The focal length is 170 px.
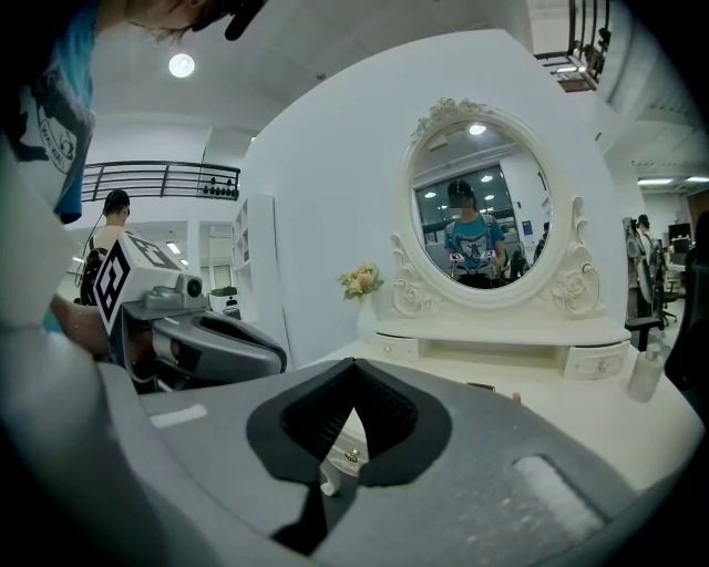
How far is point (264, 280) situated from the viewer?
1.373m

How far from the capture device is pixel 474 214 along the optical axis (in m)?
0.454

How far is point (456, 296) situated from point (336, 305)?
25.53 inches

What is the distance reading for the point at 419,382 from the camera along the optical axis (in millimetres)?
67

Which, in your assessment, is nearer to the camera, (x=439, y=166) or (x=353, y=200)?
(x=439, y=166)

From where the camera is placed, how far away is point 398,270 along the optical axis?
0.616m

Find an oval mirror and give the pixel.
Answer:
[485,216]

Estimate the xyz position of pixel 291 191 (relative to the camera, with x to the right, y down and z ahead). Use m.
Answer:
(-0.497, -0.702, 1.196)

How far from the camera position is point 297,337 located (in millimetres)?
1356

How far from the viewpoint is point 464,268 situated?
1.613 feet

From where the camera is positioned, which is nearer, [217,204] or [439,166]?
[439,166]

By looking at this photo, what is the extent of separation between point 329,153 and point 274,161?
1033 millimetres

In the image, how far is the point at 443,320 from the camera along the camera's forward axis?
0.515 metres

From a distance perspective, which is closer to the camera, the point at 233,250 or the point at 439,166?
the point at 439,166

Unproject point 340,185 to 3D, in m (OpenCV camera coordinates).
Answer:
(-0.075, -0.505, 0.830)

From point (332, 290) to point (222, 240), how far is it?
3.672 metres

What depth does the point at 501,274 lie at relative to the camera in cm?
41.4

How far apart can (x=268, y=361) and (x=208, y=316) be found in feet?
0.287
